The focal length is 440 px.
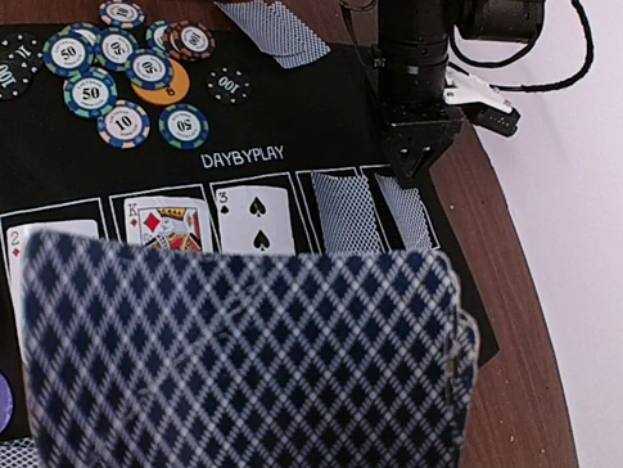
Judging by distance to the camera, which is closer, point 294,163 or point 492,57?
point 294,163

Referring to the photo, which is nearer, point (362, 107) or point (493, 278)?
point (362, 107)

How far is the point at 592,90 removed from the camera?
1.456 feet

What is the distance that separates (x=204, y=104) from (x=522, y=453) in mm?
507

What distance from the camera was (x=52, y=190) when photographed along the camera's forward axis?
247mm

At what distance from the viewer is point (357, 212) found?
1.258ft

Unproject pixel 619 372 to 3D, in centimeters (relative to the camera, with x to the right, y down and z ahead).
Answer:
(41.8, 18.1, 46.6)

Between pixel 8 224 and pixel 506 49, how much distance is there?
59.6cm

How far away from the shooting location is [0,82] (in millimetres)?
237

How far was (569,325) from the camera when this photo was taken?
0.520 m

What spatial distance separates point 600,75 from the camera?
1.415 ft

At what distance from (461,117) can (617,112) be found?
26.6 cm

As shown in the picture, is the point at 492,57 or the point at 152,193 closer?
the point at 152,193

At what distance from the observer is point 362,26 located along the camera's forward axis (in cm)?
50.0

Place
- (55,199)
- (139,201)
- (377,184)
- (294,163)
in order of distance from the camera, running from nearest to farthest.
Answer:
(55,199) < (139,201) < (294,163) < (377,184)

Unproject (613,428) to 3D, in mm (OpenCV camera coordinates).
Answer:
(432, 270, 473)

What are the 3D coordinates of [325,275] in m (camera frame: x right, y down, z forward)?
(0.002, 0.005, 0.057)

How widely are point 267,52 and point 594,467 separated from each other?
70.4 cm

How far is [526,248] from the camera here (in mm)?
556

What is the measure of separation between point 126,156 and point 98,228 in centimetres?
5.7

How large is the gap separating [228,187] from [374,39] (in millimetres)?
307

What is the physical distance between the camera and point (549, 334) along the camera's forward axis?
537 millimetres

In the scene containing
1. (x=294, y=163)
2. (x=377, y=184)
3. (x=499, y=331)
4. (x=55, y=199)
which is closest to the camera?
(x=55, y=199)
